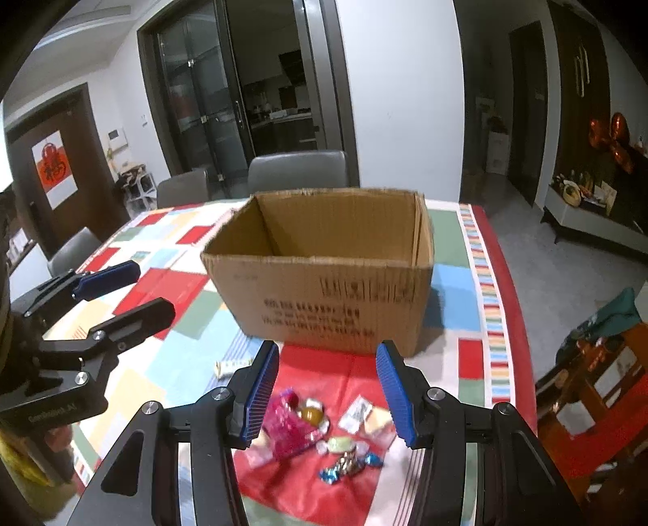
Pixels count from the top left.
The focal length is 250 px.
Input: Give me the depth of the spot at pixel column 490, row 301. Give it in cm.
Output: 32.2 cm
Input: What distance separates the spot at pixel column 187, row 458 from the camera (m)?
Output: 0.207 m
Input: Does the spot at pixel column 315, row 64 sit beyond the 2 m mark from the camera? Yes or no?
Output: no
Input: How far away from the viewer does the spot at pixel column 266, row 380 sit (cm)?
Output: 9.1 cm
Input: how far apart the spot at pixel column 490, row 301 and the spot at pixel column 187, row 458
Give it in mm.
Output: 470 mm
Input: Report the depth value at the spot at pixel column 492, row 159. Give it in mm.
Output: 2492 mm
